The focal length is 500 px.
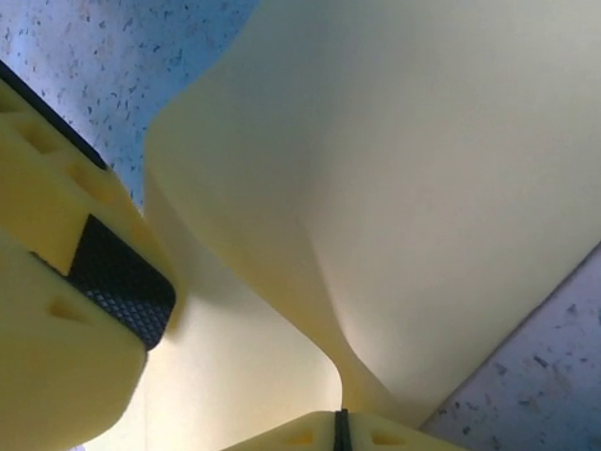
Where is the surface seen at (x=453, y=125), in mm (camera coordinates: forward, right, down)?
(92, 29, -18)

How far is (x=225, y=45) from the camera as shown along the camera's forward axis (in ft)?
0.428

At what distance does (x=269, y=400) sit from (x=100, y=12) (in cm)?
13.2

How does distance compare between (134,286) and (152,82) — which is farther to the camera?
(152,82)

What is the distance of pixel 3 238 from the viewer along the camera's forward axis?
6.7cm

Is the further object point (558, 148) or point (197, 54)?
point (197, 54)

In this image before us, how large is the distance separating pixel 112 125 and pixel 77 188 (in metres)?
0.068

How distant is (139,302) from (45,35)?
13.5 cm

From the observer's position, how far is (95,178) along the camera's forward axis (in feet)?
0.349

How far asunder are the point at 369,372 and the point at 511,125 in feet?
0.176

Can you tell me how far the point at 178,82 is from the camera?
140 millimetres

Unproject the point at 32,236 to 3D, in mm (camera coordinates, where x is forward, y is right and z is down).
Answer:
(92, -48, 2)

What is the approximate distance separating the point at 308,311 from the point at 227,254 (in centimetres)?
2.8

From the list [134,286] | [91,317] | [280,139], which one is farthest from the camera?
[280,139]

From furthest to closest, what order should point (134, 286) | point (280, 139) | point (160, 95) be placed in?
point (160, 95)
point (280, 139)
point (134, 286)

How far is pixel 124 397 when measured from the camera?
0.075m

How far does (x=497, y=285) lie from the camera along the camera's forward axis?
8.5 cm

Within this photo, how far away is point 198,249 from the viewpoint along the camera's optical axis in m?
0.131

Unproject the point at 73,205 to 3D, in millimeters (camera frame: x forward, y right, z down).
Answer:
(91, -40, -3)

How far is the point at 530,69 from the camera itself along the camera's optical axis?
0.278 ft

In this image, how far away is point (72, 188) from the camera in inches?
3.68

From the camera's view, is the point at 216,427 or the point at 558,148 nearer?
the point at 558,148
